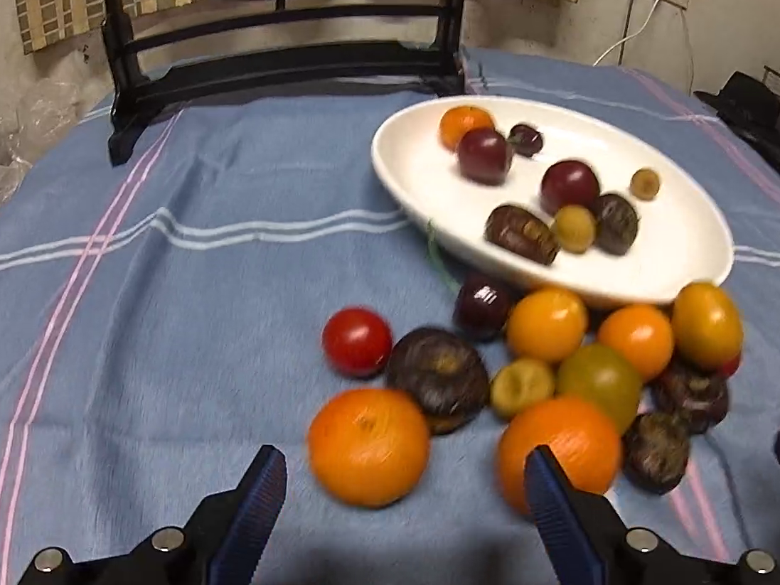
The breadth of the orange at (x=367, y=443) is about 41 mm.
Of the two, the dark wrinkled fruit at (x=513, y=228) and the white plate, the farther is the white plate.
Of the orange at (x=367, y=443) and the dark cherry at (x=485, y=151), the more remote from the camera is the dark cherry.
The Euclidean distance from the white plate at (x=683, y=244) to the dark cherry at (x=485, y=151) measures 156 mm.
